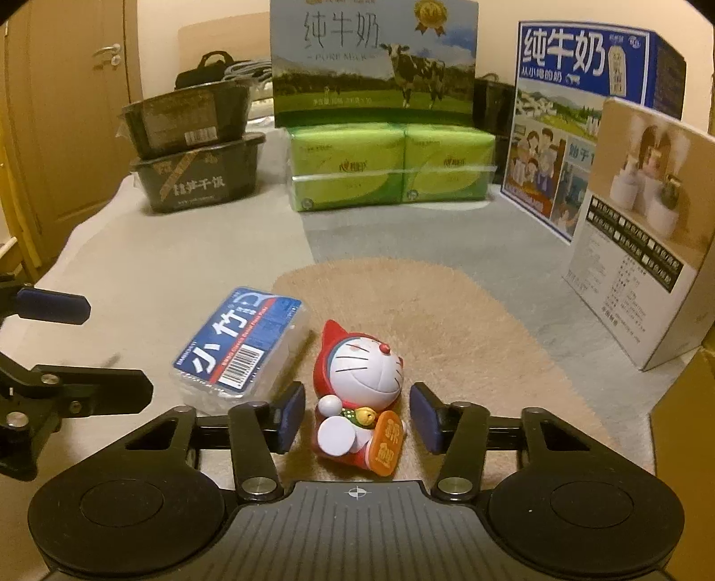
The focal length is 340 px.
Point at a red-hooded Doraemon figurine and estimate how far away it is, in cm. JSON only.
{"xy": [358, 374], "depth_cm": 14.6}
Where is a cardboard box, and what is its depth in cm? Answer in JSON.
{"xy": [569, 65], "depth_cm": 24.4}
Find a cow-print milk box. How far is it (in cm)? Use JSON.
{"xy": [348, 61], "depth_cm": 32.1}
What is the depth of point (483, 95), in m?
0.391
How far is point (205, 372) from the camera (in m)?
0.156
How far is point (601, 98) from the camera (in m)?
0.224
